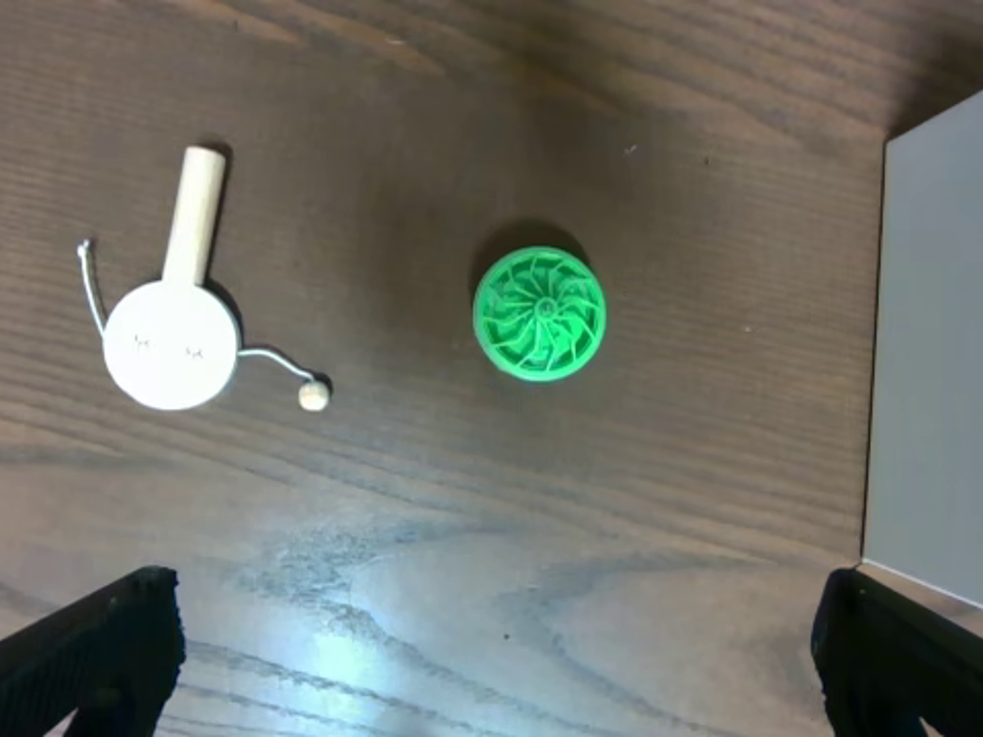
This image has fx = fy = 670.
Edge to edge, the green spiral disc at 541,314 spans 51 millimetres.
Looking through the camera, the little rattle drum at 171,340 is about 258 millimetres away.
